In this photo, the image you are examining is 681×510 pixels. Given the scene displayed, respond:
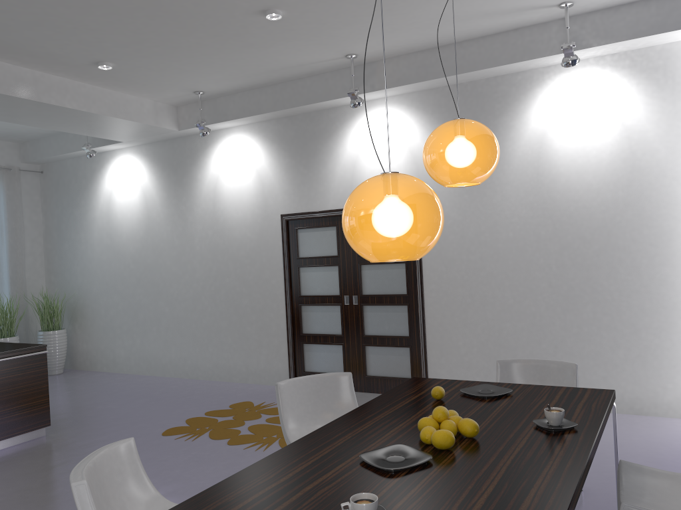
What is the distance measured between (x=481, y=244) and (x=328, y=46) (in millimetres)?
2408

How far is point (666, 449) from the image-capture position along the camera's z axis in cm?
432

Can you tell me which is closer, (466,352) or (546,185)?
(546,185)

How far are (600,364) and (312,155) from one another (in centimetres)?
372

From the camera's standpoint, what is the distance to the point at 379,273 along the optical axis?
6440 millimetres

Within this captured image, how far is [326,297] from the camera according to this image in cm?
677

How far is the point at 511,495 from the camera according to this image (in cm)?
183

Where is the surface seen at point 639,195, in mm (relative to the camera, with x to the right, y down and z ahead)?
(2603, -518, 5136)

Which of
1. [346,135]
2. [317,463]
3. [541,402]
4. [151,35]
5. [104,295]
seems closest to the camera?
[317,463]

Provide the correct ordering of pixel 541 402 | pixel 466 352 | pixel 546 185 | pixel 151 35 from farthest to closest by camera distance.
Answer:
pixel 466 352 > pixel 546 185 > pixel 151 35 > pixel 541 402

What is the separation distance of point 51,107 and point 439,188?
4.05m

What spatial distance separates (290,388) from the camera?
3.60 metres

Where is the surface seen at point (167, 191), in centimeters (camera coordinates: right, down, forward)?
(-233, -85, 793)

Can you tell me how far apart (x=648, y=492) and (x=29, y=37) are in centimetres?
540

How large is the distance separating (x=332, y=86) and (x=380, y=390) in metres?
3.32

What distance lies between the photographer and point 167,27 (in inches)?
191

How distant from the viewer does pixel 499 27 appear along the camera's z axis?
525 centimetres

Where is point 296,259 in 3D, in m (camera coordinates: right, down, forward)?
(-0.51, 0.06, 6.95)

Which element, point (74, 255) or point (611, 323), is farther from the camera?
point (74, 255)

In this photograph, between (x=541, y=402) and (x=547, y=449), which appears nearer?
(x=547, y=449)

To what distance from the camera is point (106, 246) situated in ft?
28.1

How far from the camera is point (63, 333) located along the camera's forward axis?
8671 millimetres

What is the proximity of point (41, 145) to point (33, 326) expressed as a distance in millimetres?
2760
